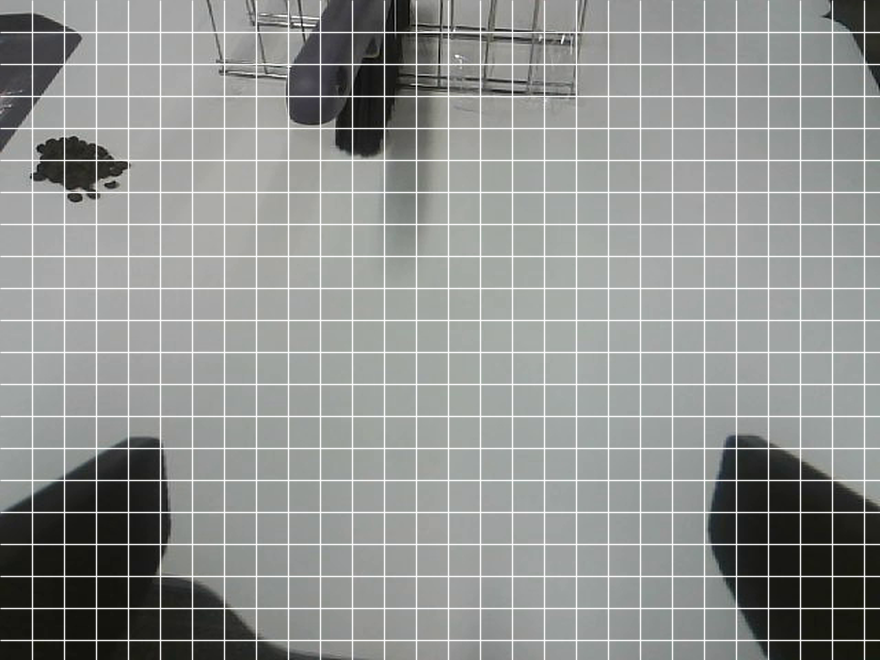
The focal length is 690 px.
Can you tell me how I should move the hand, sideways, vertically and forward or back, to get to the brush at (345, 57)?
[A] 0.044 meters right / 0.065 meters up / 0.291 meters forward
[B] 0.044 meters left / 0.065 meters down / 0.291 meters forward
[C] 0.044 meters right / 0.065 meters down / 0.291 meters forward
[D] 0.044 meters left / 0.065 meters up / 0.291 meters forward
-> D
